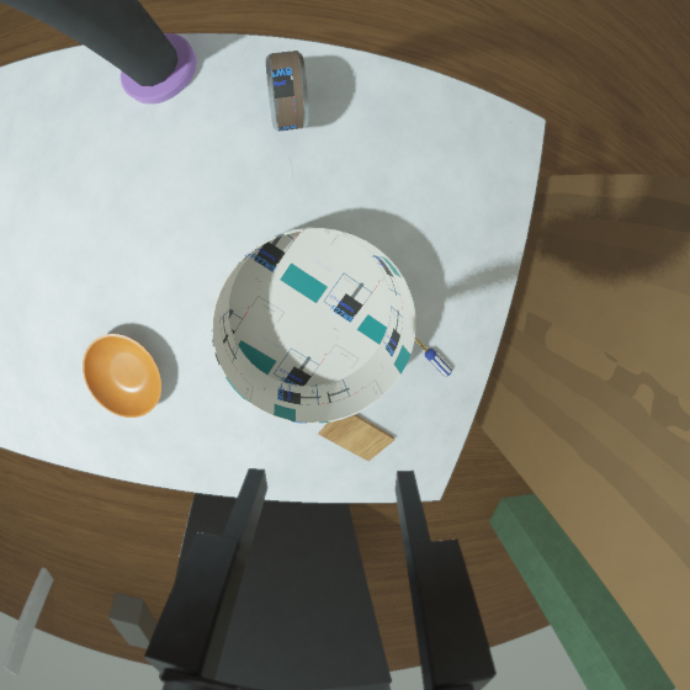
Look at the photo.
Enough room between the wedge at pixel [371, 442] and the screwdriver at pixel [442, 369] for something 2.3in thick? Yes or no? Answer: Yes.
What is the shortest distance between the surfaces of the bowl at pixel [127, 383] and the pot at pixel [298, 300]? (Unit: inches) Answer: 3.7in.
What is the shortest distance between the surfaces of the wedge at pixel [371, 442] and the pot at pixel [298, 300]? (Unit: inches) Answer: 1.5in.
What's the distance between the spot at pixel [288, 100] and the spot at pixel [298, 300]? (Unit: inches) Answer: 8.6in.
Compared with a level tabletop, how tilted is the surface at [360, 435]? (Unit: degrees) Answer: 10°.
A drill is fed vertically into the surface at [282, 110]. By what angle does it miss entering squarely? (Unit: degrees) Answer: 47°.
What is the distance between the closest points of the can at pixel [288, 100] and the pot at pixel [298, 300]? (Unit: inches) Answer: 4.1in.
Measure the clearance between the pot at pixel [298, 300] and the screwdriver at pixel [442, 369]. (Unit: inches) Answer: 0.6in.
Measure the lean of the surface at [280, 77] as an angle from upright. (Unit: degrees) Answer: 89°.
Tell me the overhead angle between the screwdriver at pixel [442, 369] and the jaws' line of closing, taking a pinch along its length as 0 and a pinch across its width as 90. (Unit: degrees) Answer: 45°.
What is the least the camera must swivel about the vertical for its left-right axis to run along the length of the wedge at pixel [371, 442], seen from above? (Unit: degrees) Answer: 39°.
